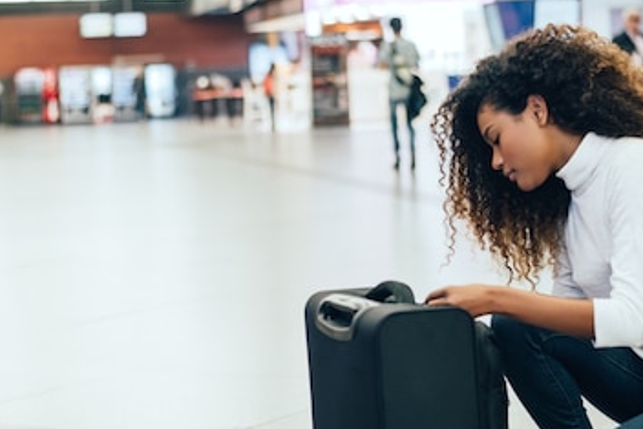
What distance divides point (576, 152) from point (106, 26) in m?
47.9

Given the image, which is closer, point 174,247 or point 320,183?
point 174,247

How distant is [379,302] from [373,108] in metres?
31.5

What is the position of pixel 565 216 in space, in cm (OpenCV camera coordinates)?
(50, 0, 313)

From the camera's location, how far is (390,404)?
2640 mm

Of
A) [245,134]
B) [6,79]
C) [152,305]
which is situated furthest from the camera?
[6,79]

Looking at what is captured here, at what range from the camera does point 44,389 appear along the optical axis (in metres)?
5.25

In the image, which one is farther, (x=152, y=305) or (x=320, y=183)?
(x=320, y=183)

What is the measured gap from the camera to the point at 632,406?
312cm

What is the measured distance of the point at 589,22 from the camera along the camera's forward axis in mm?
33252

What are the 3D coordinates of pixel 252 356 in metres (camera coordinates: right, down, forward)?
(-0.26, 0.53, 5.65)

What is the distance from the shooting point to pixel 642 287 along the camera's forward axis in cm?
279

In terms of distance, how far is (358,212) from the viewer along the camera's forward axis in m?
11.2

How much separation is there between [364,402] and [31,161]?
2047cm

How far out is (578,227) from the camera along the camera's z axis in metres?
3.03

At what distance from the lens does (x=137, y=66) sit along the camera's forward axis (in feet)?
166

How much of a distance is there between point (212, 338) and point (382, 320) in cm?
353

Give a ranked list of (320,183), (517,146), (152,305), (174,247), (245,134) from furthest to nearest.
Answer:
(245,134) > (320,183) > (174,247) > (152,305) > (517,146)

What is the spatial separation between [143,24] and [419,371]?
49.0 meters

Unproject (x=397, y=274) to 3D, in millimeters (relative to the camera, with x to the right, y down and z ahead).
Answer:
(377, 300, 7518)

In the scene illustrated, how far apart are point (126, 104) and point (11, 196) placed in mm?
34494

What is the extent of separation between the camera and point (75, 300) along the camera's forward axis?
739 centimetres
